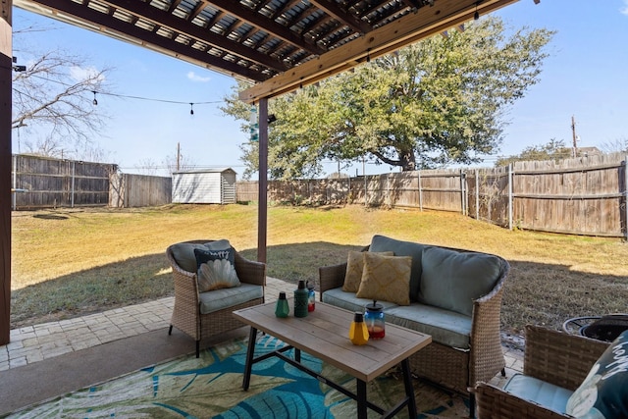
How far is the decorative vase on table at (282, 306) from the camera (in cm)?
201.6
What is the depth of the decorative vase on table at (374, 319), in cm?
171.4
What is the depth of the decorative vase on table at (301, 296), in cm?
201.6
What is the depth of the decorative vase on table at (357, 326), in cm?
163.1
